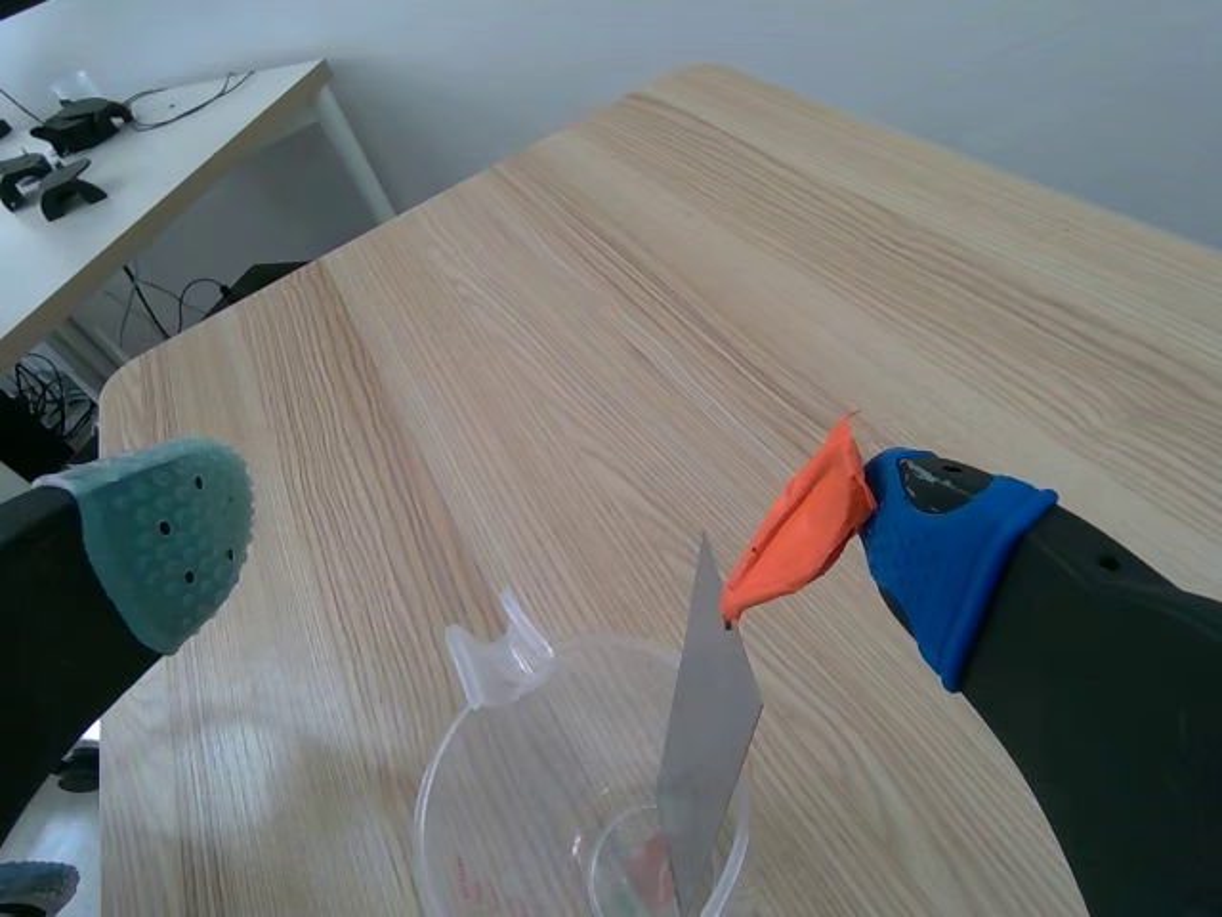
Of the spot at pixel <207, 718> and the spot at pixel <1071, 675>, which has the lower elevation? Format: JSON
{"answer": "spot at pixel <207, 718>"}
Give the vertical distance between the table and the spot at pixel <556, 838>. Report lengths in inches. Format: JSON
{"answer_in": 1.1}
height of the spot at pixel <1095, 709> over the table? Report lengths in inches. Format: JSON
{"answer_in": 8.2}
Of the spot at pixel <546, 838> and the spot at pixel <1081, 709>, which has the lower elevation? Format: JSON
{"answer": "spot at pixel <546, 838>"}
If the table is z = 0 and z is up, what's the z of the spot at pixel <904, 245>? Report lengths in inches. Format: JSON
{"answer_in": 0.0}
